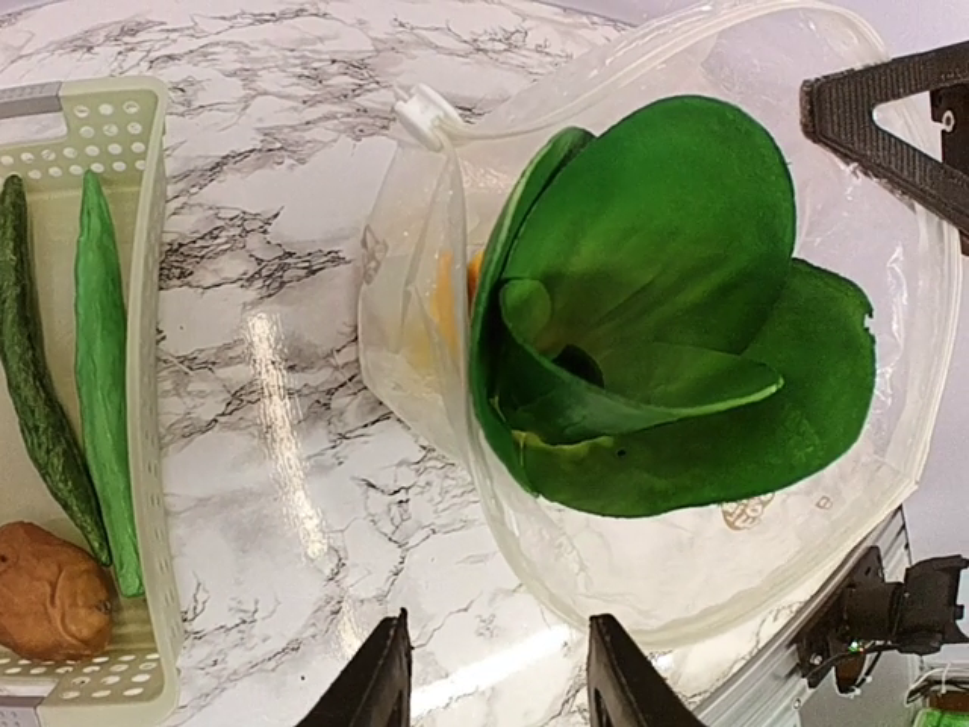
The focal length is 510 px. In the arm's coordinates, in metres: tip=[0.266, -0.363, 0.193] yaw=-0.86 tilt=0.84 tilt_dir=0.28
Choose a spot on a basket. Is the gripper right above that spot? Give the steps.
Basket: pixel (112, 114)
Spot straight below the gripper: (352, 572)
Error right in the picture: about -0.168 m
Error up in the picture: about 0.216 m
Picture right, in the arm's axes = (cos(yaw), sin(yaw)) = (cos(-0.86), sin(-0.86)) = (0.652, -0.758)
Picture up, in the arm's axes = (-sin(yaw), cos(yaw)) = (0.758, 0.652)
Move = error right * picture right + error up * picture up = -0.168 * (0.652, -0.758) + 0.216 * (0.758, 0.652) = (0.054, 0.268) m
New position = tip + move = (0.266, -0.363) + (0.054, 0.268) = (0.320, -0.095) m
Length of the move = sqrt(0.054^2 + 0.268^2) = 0.273 m
Lined up (within 0.02 m)? 0.273 >= 0.02, so no
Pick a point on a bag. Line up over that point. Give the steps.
Bag: pixel (685, 574)
Spot straight below the gripper: (352, 572)
Error right in the picture: about 0.238 m
Error up in the picture: about -0.015 m
Picture right, in the arm's axes = (cos(yaw), sin(yaw)) = (cos(-0.86), sin(-0.86)) = (0.652, -0.758)
Picture up, in the arm's axes = (-sin(yaw), cos(yaw)) = (0.758, 0.652)
Move = error right * picture right + error up * picture up = 0.238 * (0.652, -0.758) + (-0.015) * (0.758, 0.652) = (0.144, -0.190) m
New position = tip + move = (0.266, -0.363) + (0.144, -0.190) = (0.410, -0.553) m
Length of the move = sqrt(0.144^2 + (-0.190)^2) = 0.238 m
Lined up before moving (within 0.02 m)? 0.238 >= 0.02, so no
